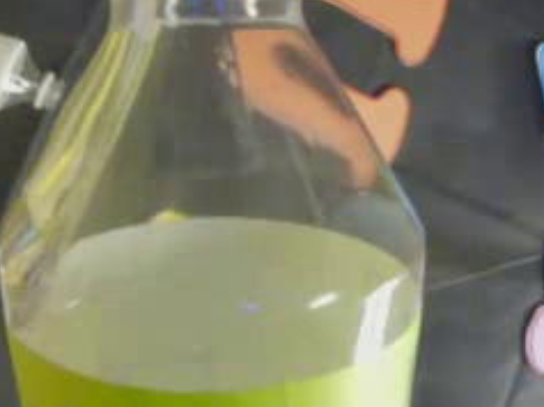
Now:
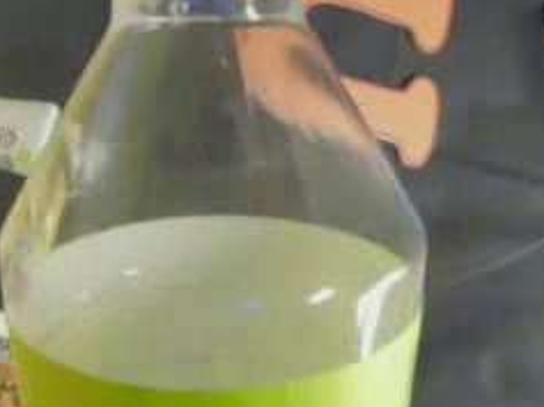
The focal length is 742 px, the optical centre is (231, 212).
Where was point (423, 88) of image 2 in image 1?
[396, 99]
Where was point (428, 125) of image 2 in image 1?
[394, 137]
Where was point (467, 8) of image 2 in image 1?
[455, 29]
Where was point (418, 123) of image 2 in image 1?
[387, 134]
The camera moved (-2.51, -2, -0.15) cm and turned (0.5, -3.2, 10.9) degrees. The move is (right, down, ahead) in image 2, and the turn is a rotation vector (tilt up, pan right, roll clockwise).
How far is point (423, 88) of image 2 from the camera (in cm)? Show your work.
In image 1: (396, 99)
Lens distortion: too large to triangulate
Depth by eye ≈ 93.6 cm
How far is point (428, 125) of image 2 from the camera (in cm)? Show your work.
In image 1: (394, 137)
Lens distortion: too large to triangulate
Depth by eye ≈ 93.1 cm
